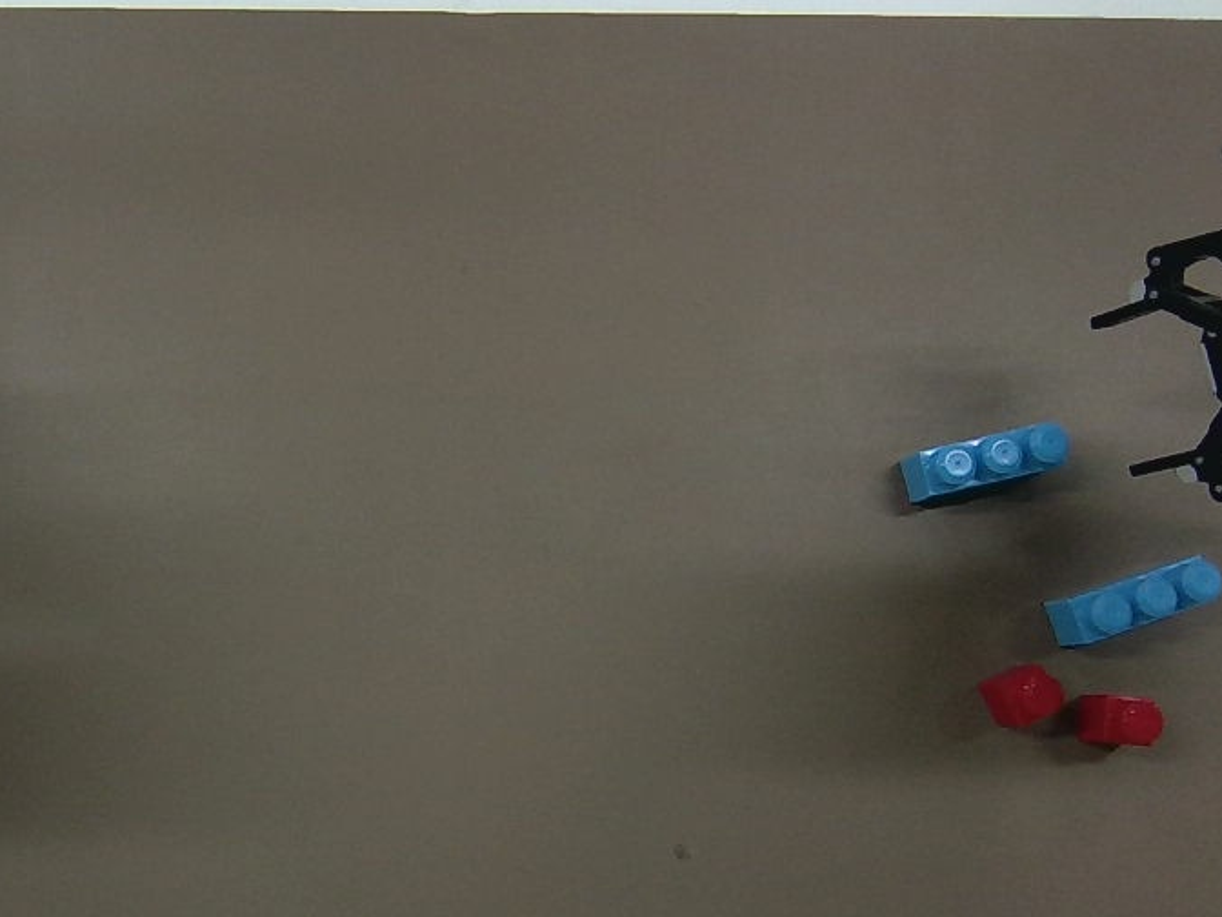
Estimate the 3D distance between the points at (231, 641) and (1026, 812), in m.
0.548
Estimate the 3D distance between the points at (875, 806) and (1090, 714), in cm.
15.4
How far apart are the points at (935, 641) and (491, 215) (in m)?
0.426
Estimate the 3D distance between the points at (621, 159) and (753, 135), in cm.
9.7
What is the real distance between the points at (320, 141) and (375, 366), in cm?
16.8
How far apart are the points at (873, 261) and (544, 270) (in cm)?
23.4
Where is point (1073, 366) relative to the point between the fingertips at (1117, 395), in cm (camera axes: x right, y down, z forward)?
2.7, -3.3, 10.8
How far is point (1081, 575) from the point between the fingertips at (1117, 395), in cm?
14.0
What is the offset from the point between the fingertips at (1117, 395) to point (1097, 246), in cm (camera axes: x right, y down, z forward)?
4.7, -11.8, 11.4
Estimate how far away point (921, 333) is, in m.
0.877
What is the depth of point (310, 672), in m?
0.847
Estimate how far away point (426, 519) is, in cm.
85.9
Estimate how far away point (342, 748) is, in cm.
84.5
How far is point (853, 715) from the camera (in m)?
0.845
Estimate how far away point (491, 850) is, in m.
0.836
